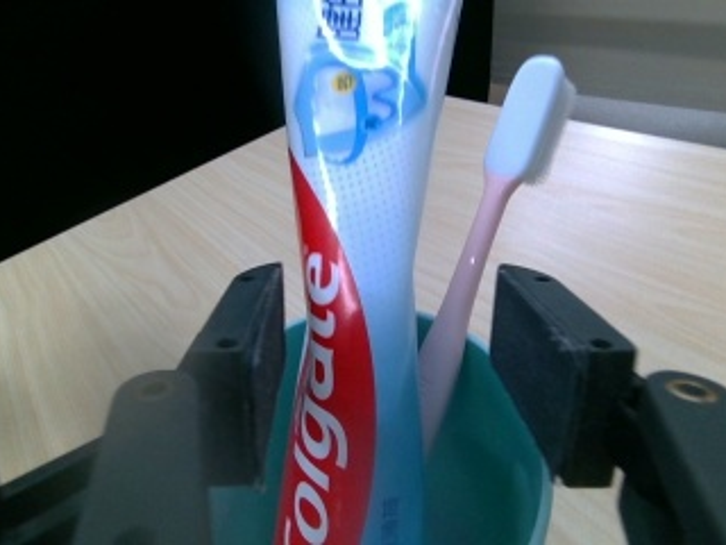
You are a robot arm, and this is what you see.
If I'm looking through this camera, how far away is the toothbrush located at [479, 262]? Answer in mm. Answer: The range from the camera to the toothbrush located at [479, 262] is 116 mm.
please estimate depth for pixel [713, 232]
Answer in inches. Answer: The camera is separated from pixel [713, 232] by 11.4 in.
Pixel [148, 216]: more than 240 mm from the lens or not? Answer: Yes.
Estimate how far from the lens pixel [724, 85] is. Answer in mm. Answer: The z-distance from the camera to pixel [724, 85] is 1132 mm.
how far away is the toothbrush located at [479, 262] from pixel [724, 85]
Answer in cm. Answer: Taking depth into account, pixel [724, 85] and the toothbrush located at [479, 262] are 135.3 cm apart.
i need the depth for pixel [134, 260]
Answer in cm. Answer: Pixel [134, 260] lies at roughly 37.6 cm from the camera.
